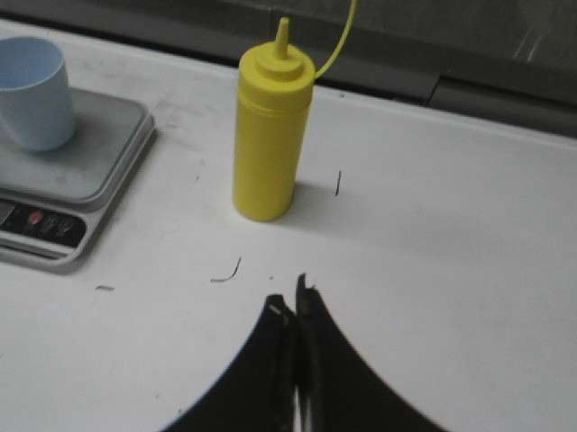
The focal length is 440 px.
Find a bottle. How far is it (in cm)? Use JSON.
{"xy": [275, 71], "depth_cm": 32.9}
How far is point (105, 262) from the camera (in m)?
0.412
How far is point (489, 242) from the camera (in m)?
0.478
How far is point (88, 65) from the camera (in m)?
0.584
